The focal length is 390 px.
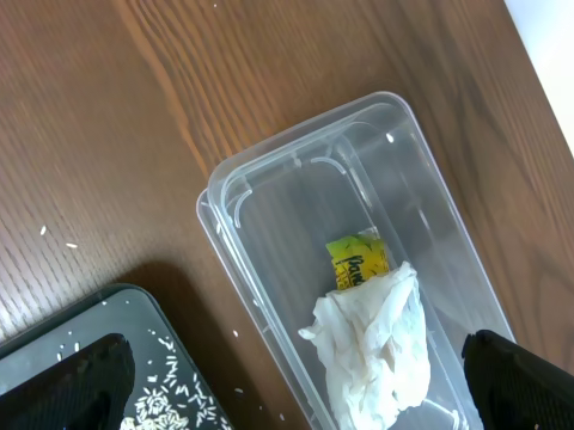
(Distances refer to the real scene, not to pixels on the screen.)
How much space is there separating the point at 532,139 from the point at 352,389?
0.312 m

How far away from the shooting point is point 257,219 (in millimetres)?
317

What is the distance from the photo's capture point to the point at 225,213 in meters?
0.310

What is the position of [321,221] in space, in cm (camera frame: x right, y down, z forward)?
(2.9, 0.6, 33.1)

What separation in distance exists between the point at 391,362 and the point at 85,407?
0.266 meters

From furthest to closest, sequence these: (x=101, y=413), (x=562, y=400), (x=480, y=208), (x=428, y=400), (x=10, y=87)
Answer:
(x=480, y=208), (x=428, y=400), (x=10, y=87), (x=101, y=413), (x=562, y=400)

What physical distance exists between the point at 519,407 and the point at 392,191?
28.9cm

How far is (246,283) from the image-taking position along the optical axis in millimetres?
314

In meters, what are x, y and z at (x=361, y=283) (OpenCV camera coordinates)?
(0.059, 0.054, 0.305)

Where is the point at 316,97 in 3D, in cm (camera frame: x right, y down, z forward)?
(2.6, -10.2, 33.7)

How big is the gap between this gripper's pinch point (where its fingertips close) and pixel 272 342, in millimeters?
233

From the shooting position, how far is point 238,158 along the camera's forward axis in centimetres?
31.4

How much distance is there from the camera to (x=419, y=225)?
0.353m

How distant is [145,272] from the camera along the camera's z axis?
0.971 ft

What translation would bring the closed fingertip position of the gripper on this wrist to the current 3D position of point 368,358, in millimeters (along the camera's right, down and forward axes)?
(62, 76, 199)

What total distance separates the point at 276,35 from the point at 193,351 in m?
0.269

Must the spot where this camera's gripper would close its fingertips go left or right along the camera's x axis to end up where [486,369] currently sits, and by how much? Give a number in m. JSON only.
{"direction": "right", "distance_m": 0.041}

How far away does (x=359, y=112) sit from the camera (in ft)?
1.105

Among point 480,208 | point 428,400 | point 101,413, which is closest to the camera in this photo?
point 101,413

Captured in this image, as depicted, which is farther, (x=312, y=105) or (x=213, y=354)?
(x=312, y=105)

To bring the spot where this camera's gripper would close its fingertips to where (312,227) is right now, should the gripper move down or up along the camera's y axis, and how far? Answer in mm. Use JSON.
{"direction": "up", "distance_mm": 23}

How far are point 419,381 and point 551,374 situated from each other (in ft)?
0.899

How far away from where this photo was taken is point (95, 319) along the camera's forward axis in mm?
282

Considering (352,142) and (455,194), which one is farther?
(455,194)

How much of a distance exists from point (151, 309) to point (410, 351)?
0.206m

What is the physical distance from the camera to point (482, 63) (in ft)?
1.256

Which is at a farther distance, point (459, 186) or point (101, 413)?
point (459, 186)
